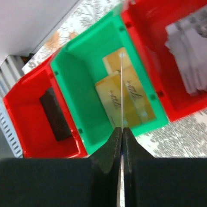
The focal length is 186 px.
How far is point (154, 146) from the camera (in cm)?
29.8
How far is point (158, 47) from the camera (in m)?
0.275
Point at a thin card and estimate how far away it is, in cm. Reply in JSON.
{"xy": [121, 94], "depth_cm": 29.5}
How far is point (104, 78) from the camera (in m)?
0.306
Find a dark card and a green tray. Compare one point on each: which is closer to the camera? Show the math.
Dark card: at (54, 114), depth: about 34.7 cm
Green tray: at (80, 94), depth: about 27.6 cm
Comparison: 27.6 < 34.7
Closer: green tray
